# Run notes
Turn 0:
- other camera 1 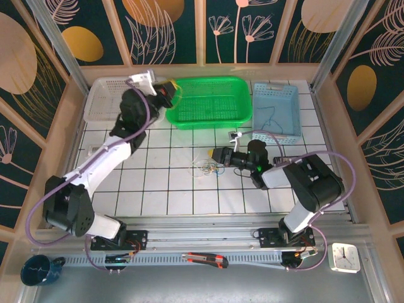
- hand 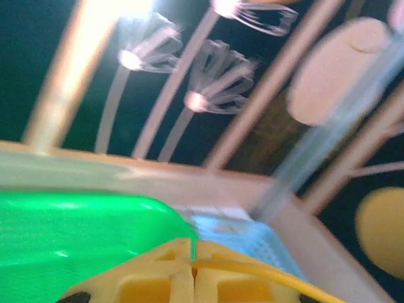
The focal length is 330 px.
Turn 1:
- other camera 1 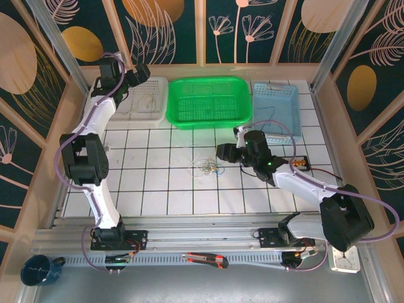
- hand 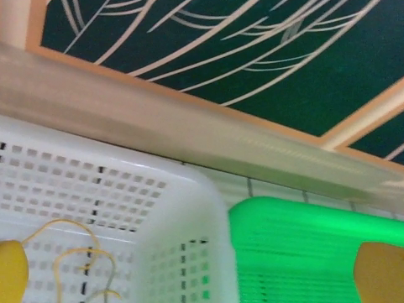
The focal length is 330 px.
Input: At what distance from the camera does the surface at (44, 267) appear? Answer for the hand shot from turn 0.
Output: About 0.44 m.
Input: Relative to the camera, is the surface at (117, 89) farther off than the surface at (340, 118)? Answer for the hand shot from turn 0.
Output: No.
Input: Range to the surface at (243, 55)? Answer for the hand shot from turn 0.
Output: Approximately 0.54 m.
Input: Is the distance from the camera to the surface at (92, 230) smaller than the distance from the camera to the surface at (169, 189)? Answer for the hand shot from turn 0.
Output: Yes.
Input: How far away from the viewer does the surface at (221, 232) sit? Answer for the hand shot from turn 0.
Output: 0.64 m, roughly.
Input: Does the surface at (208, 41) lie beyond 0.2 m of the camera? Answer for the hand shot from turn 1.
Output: Yes.
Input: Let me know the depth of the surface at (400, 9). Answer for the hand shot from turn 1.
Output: 0.25 m from the camera.
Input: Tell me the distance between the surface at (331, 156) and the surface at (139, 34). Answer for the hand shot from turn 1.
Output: Roughly 0.29 m.
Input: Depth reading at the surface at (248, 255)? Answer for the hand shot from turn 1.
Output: Approximately 0.38 m.
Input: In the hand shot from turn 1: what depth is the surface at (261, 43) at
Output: The surface at (261, 43) sits about 0.27 m away.
